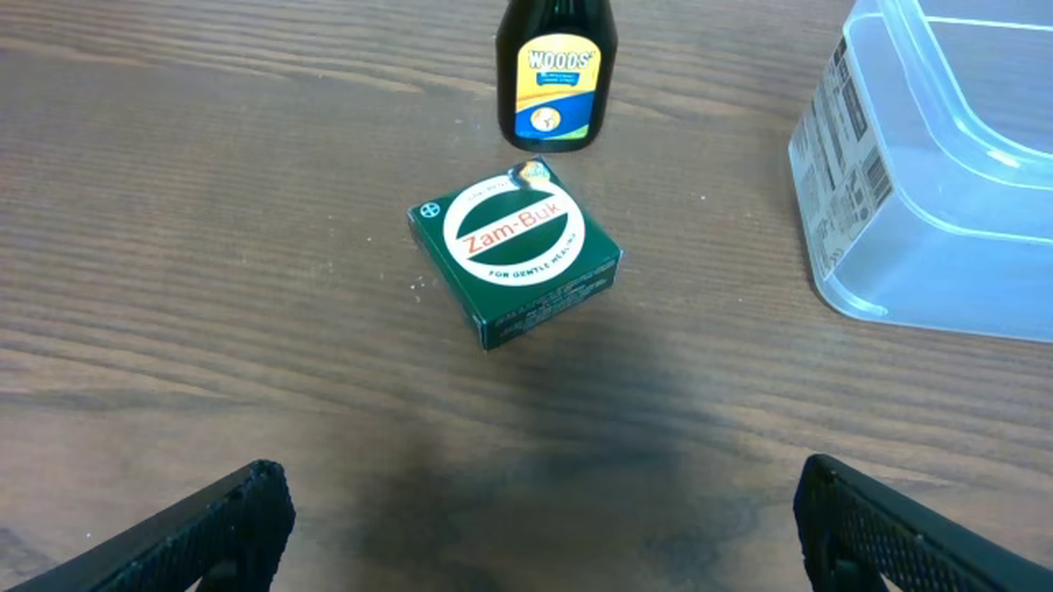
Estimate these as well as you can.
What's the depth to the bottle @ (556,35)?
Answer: It's about 0.219 m away.
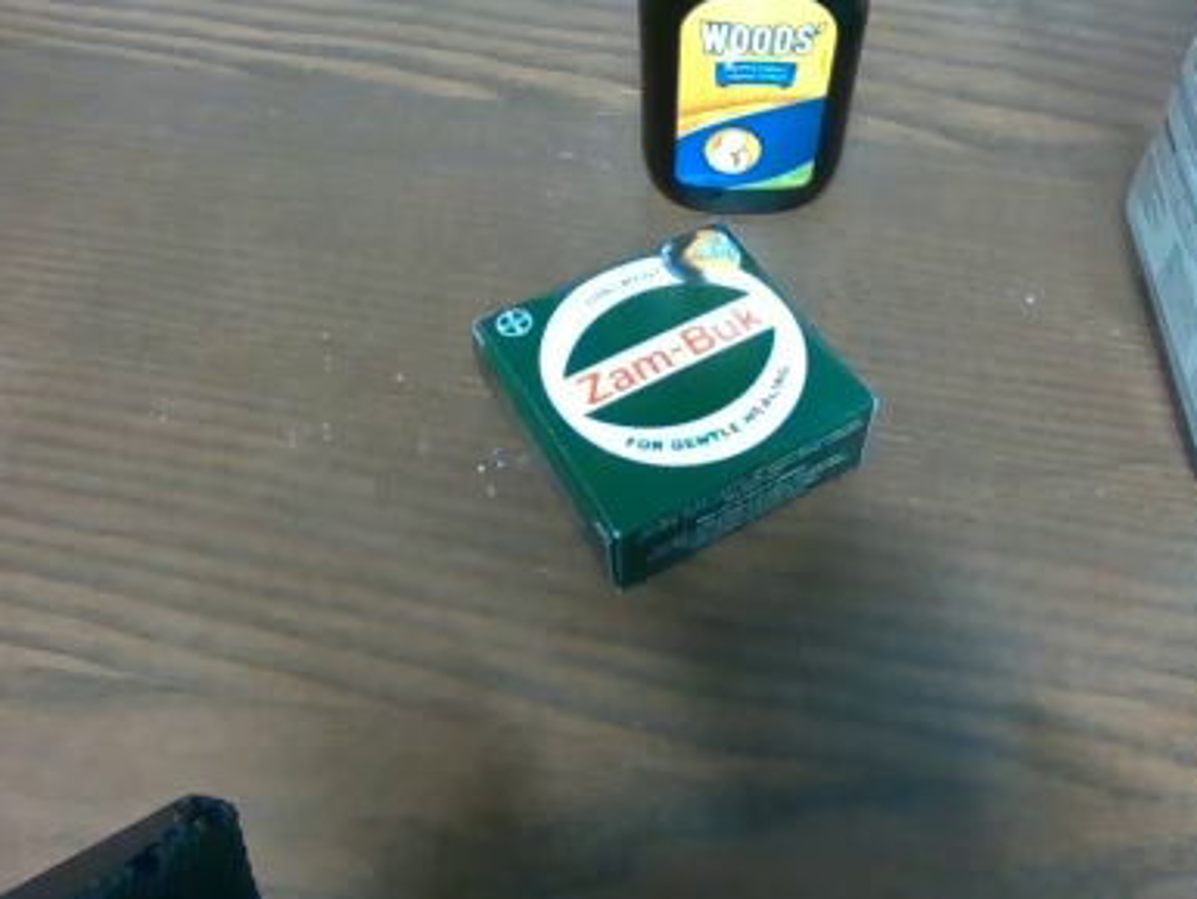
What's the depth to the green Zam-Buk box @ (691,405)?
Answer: It's about 0.209 m away.
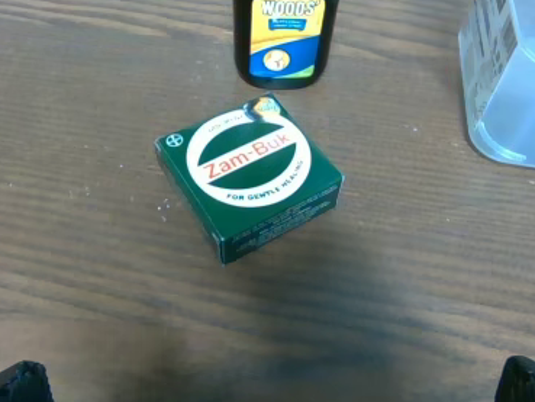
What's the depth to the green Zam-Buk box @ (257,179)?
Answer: It's about 0.209 m away.
